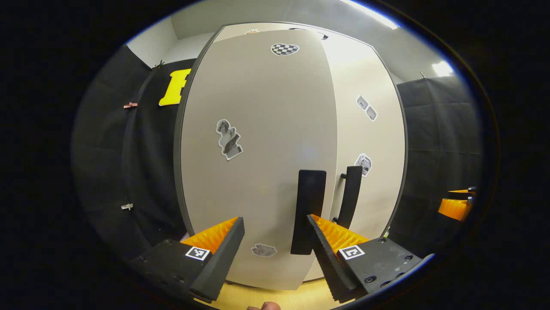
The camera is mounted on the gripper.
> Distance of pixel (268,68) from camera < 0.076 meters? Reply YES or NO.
NO
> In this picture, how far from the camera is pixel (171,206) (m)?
0.609 meters
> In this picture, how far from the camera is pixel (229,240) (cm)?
9.1 centimeters
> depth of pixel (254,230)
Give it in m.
0.192 meters
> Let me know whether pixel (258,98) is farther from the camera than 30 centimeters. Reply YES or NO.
NO
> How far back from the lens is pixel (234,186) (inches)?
7.6 inches
